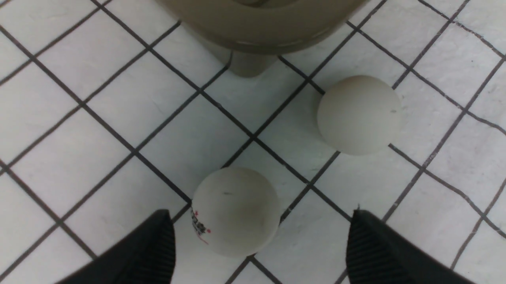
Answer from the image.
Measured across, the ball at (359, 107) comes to 4.0 cm.
